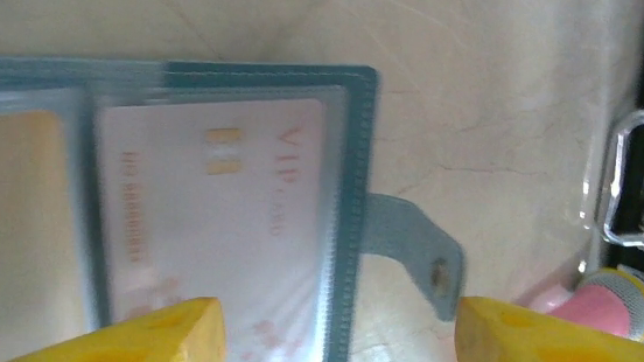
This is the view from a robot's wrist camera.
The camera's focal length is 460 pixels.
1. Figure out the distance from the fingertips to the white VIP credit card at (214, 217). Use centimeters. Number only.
4.4
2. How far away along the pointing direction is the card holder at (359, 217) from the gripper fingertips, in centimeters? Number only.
5.1
